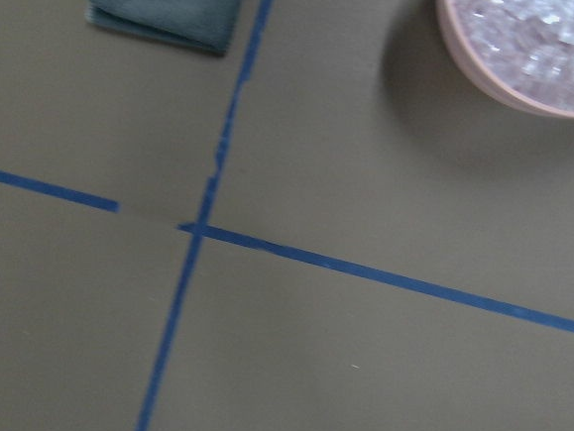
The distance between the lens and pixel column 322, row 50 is 379 millimetres.
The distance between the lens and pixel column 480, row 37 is 319 millimetres.
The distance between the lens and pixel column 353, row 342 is 385 millimetres.
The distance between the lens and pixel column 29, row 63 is 391 millimetres.
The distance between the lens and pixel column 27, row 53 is 391 millimetres.
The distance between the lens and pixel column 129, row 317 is 394 millimetres.
